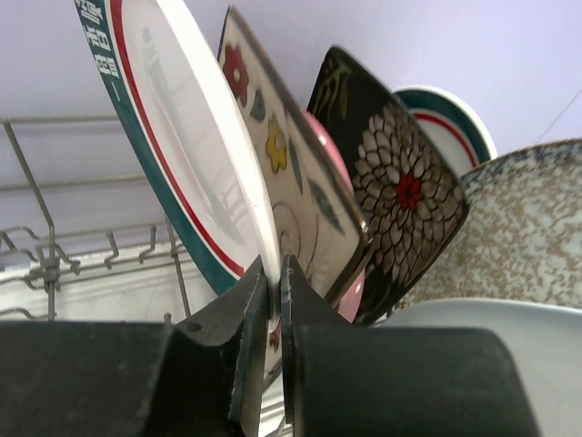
1. Is the surface at (201,333) less than 10cm away from where the picture was taken? Reply YES or NO.
YES
2. Compute the depth of the surface at (298,165) in camera coordinates.
About 18.1cm
3. nearer the camera? the surface at (235,307) or the surface at (93,293)
The surface at (235,307)
4. In the actual world, the surface at (235,307) is how far from the surface at (312,225)?
About 9.4cm
5. I'd like the distance from the camera to the surface at (312,225).
About 17.7cm
6. how far away is the surface at (132,107) from the surface at (93,293)
About 19.6cm
